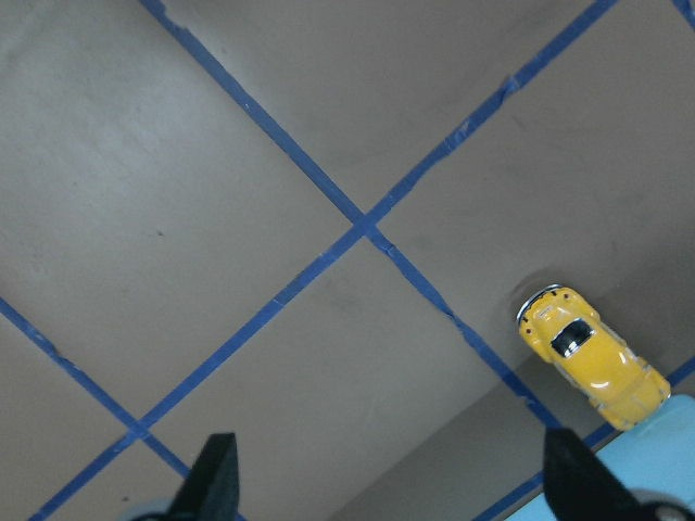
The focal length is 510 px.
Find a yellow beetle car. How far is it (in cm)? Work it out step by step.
Pixel: (566, 331)
Edge pixels: (531, 298), (650, 414)
Apparent size = √((650 − 531)² + (414 − 298)²) = 166 px
Actual size ≈ 11.5 cm
Distance = focal length × actual size / apparent size = 510 × 11.5 / 166 = 35.3 cm
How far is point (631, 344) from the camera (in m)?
0.37
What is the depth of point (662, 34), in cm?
31.3
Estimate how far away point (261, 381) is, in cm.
38.3
